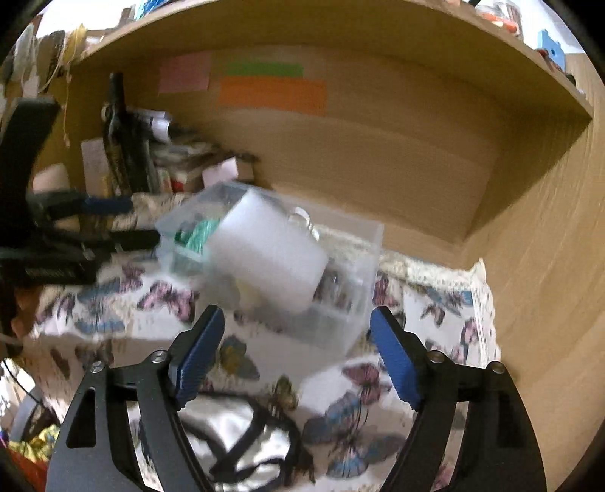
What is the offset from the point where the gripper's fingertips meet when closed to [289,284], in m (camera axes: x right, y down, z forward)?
(-0.008, -0.005, 0.087)

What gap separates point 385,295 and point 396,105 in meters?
0.294

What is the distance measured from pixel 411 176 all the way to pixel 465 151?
4.51 inches

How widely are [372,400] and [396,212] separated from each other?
32.4cm

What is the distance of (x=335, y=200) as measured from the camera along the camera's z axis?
0.423 m

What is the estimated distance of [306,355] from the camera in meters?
0.222

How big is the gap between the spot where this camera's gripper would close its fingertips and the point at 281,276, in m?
0.087

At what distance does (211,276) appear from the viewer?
0.733 ft

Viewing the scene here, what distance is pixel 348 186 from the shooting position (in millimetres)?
401

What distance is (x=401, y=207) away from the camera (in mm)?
390

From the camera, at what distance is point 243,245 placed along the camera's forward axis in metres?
0.204

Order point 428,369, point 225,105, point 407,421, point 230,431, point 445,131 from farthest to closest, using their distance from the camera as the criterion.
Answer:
point 225,105
point 445,131
point 407,421
point 230,431
point 428,369

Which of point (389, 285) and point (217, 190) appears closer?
point (389, 285)

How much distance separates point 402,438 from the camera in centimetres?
14.2

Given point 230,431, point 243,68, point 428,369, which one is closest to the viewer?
point 428,369

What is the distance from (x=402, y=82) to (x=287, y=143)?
0.756 ft

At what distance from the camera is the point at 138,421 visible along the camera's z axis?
0.125 m

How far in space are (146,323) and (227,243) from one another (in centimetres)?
13.9

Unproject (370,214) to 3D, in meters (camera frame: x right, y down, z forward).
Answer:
(0.137, -0.067, 0.417)

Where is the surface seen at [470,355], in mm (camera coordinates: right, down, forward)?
(225, 136, 217)

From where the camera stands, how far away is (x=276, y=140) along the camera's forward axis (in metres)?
0.391

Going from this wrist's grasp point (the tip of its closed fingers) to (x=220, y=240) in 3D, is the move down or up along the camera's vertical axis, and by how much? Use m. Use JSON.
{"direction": "up", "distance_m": 0.046}

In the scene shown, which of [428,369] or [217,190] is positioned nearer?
[428,369]

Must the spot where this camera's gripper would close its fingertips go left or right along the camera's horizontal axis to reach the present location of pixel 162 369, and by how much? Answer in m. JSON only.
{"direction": "left", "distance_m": 0.047}

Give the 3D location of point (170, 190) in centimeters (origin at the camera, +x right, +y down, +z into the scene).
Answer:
(-23.0, -10.8, 37.0)

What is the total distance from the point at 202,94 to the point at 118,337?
1.472 feet

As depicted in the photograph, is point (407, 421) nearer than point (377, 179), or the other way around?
point (407, 421)
